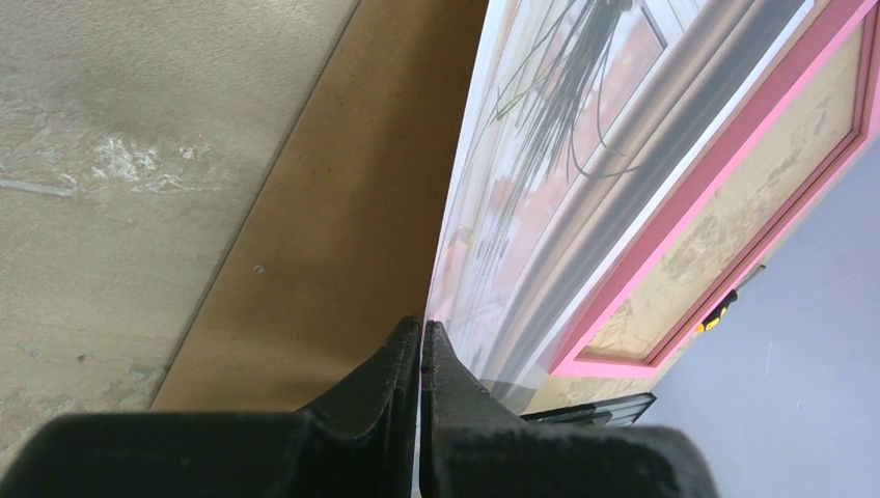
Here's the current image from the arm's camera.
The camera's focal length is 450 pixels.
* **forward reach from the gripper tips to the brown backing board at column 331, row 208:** 0.07 metres.
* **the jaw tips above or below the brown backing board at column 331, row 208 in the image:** Below.
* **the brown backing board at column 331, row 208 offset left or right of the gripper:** 0.04 metres left.
